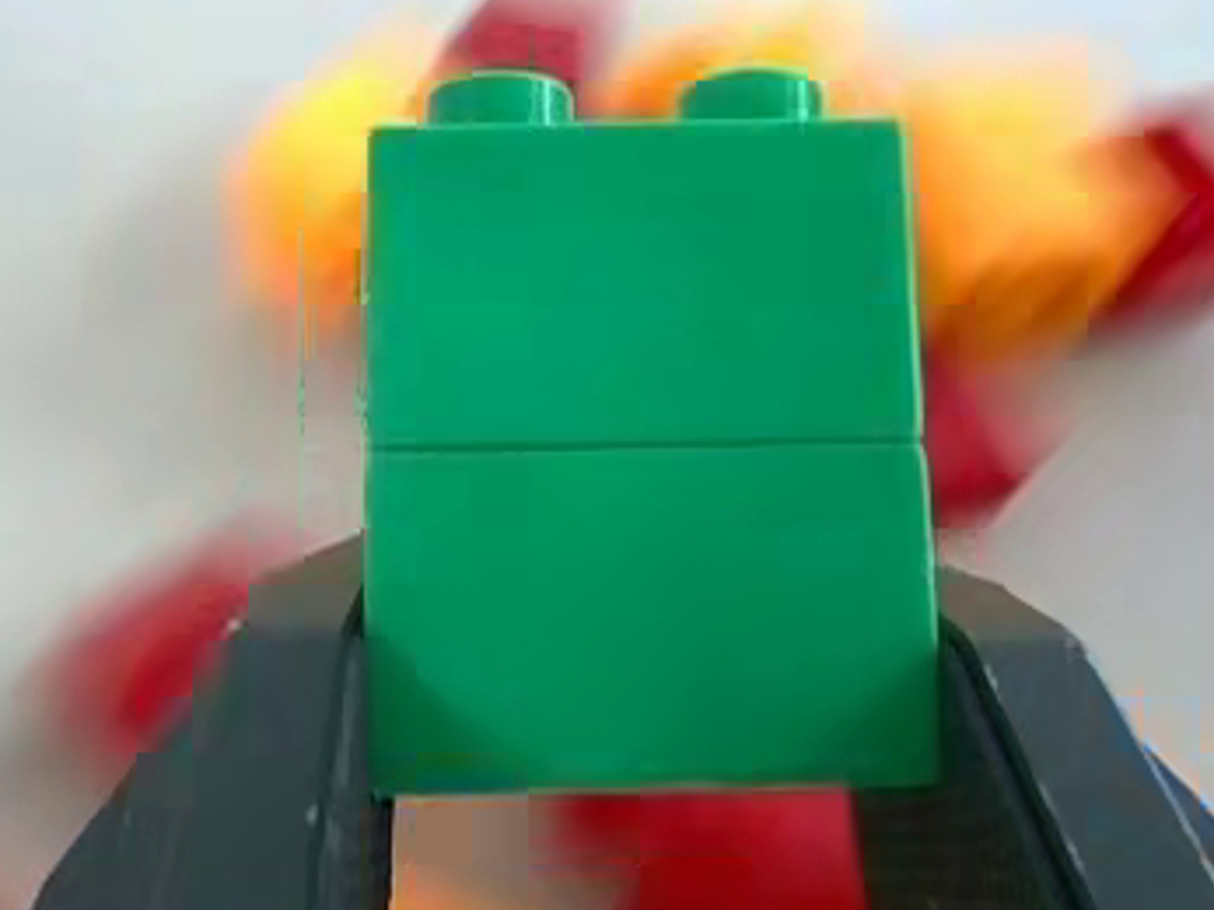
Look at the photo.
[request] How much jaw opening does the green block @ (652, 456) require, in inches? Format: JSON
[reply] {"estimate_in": 0.8}
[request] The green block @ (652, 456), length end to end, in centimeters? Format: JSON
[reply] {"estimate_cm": 3.2}
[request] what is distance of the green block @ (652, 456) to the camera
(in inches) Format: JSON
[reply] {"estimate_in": 3.2}
